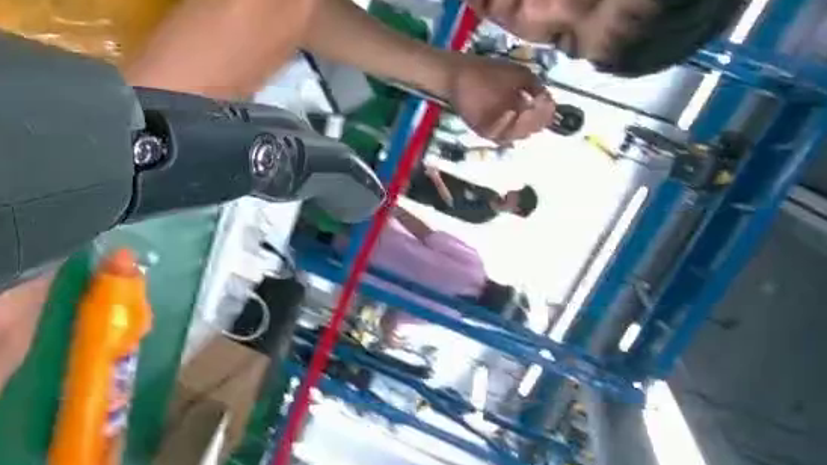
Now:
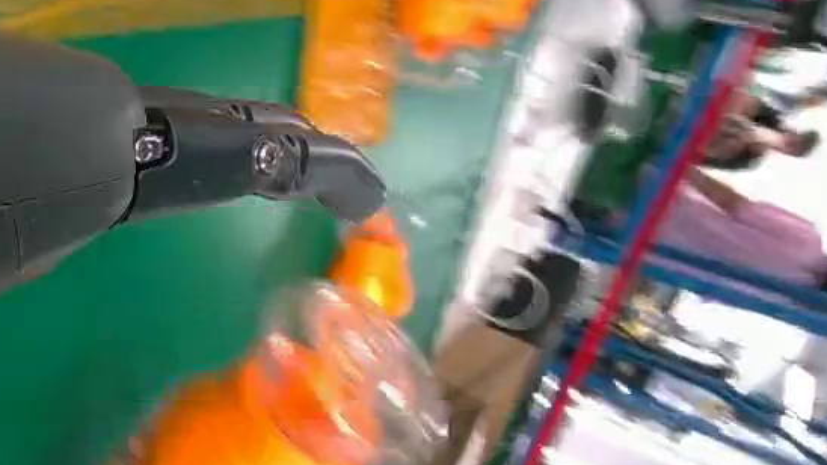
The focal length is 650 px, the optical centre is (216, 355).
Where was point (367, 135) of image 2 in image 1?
hidden
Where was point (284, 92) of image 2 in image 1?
hidden
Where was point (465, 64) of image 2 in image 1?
hidden
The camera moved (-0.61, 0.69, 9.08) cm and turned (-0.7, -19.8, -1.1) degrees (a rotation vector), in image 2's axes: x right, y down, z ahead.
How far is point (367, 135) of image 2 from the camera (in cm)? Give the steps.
In image 1: hidden, so can't triangulate
Depth by eye ≈ 50.2 cm
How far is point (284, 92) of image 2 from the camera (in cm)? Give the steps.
In image 1: hidden, so can't triangulate
Depth by eye ≈ 42.7 cm
